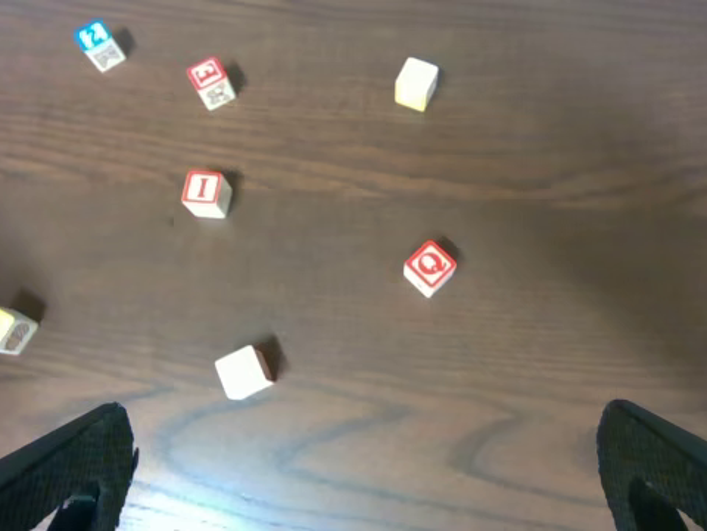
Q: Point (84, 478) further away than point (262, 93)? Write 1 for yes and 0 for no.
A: 0
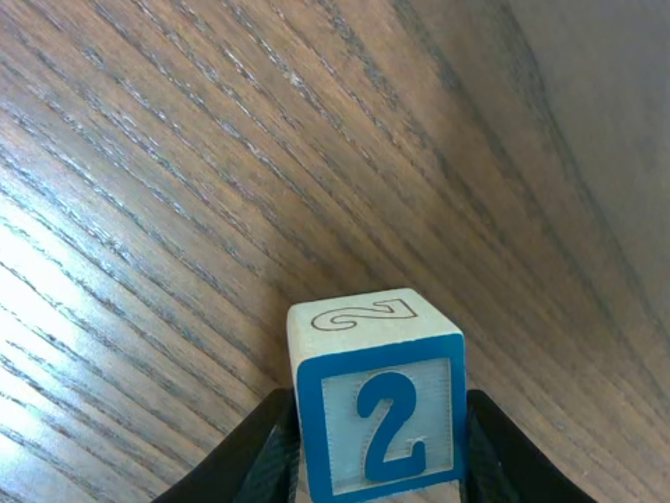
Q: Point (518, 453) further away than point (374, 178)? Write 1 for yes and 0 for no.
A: 0
